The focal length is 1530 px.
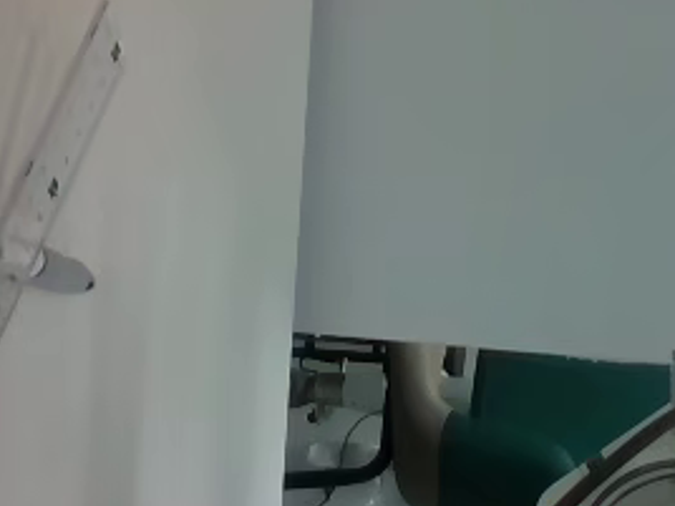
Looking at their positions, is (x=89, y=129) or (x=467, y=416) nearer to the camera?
(x=89, y=129)

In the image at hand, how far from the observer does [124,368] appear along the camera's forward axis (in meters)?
0.565

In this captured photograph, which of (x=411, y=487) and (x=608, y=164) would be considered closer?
(x=608, y=164)

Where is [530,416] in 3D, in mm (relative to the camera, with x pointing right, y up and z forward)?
(224, -191, 1770)

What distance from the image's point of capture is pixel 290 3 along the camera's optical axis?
0.785 metres

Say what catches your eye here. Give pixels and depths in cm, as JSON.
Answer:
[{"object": "ruler", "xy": [1, 263], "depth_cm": 43.2}]

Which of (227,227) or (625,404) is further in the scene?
(625,404)

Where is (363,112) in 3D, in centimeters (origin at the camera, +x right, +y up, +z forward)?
(1.5, 7.8, 84.8)

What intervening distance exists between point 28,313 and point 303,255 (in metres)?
0.391

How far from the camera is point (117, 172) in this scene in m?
0.547

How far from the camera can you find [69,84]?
0.447 metres

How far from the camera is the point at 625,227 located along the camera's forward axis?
82.0 centimetres

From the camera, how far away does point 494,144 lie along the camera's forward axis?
2.735 ft

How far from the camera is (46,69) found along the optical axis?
0.479 meters

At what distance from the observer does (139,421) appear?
0.588m

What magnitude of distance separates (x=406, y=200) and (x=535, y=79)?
0.316 feet

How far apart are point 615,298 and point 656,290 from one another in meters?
0.022

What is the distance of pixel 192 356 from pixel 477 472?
83.1cm
